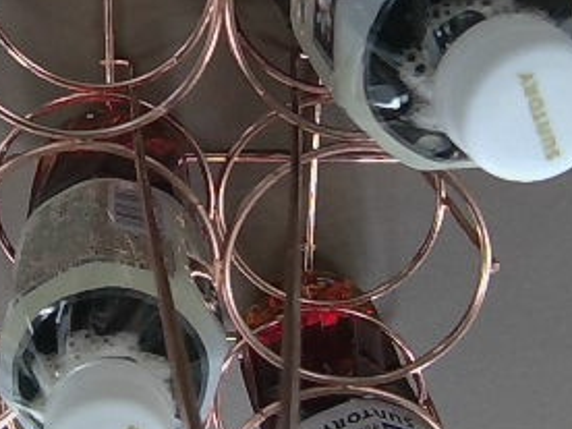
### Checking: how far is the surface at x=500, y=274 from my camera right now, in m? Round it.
0.45 m.

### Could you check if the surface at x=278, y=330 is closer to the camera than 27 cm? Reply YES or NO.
NO.

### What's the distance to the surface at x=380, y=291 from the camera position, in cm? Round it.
44 cm.

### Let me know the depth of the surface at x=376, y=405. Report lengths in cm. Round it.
37 cm.

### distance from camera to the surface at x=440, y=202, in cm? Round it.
43 cm.

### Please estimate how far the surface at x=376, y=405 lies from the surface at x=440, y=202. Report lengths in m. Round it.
0.10 m.

